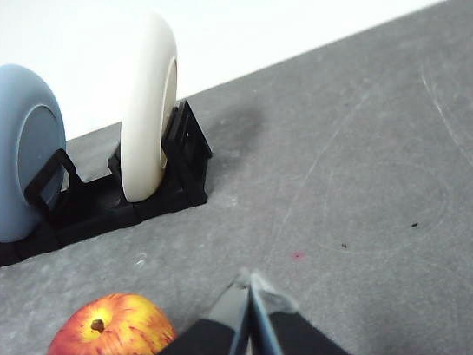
Judged from the camera's view, is the sentence 'the apple is not on the gripper's left' true or false?
false
Is a small rightward camera yaw a good way to centre the apple?
no
